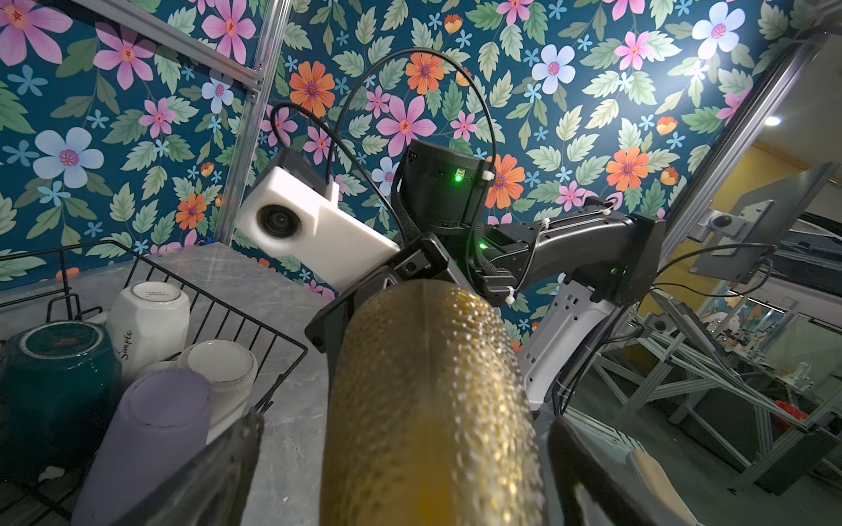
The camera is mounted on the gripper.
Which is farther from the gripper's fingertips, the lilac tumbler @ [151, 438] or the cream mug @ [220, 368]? cream mug
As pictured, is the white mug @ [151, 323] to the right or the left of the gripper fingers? left
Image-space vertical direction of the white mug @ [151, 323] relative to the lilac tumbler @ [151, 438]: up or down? up
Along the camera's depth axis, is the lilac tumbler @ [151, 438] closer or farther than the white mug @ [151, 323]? closer
